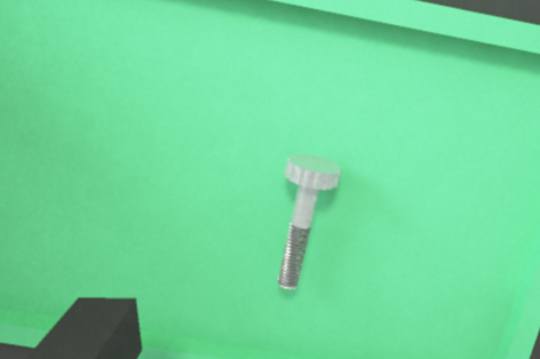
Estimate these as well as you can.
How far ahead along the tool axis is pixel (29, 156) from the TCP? approx. 1.8 in
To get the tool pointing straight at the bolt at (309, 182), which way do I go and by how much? left: 0.7 in, then up: 0.7 in
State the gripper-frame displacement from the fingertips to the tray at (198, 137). left: 2.0 in, then up: 1.0 in, then forward: 1.8 in
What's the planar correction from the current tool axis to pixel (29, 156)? left: 3.8 in, then up: 0.8 in
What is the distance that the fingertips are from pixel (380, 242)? approx. 1.9 in
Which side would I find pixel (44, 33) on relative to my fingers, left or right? left
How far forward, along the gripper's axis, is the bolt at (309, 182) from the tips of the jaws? approx. 1.3 in
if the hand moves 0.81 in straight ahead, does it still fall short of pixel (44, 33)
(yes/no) yes
